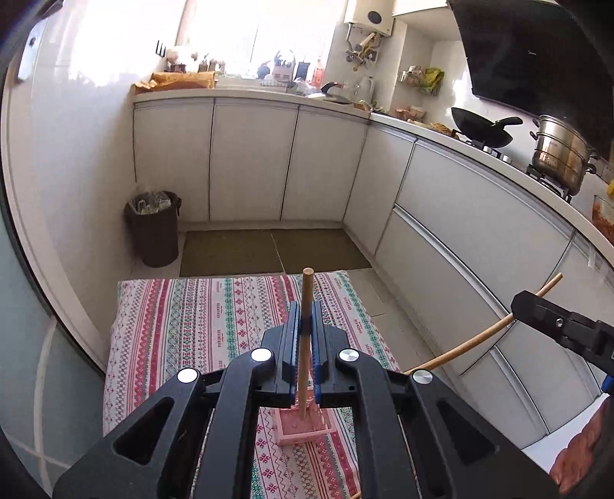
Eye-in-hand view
* **the wooden chopstick near (x=307, y=291) range from camera:** 11.8cm
* **the wok near (x=483, y=130) range from camera:** 67.0cm
* **the dark waste bin near (x=153, y=227) range from camera:** 84.2cm
* **the patterned cloth near (x=200, y=318) range from camera:** 45.4cm
* **the spot at pixel (x=172, y=93) range from camera:** 73.6cm
* **the spot at pixel (x=342, y=74) range from camera:** 134.8cm
* **depth of the white cabinets near (x=250, y=161):** 108.2cm
* **the spot at pixel (x=291, y=223) depth estimate:** 139.4cm
